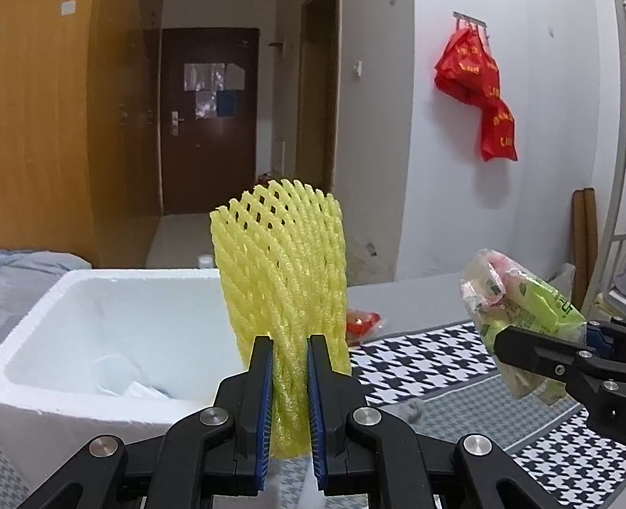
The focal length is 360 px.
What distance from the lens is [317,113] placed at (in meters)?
2.705

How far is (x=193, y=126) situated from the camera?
3.462 m

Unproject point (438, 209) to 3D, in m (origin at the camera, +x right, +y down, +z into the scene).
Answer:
(0.559, -0.200, 1.534)

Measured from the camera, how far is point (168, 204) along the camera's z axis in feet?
11.988

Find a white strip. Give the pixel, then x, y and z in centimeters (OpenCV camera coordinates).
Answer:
[309,495], at (0.0, 19.6, 24.8)

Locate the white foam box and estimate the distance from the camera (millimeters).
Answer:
(50, 372), 193 millimeters

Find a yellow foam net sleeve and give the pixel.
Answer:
(282,278)

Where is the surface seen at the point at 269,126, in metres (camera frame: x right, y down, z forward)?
(-0.459, -1.375, 3.707)

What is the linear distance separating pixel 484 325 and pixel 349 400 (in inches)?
4.37

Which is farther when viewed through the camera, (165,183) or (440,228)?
(165,183)

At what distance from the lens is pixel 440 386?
0.396 m

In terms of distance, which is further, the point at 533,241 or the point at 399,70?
the point at 533,241

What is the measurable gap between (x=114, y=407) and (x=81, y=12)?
144.5 cm

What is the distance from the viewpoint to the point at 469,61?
122.0cm

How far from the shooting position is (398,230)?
154.8 cm

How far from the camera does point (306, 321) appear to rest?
12.4cm

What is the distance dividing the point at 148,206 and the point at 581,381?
3011 millimetres

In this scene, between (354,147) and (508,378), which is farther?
(354,147)

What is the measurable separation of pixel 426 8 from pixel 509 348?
5.046 ft

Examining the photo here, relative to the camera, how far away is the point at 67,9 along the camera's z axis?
873 millimetres
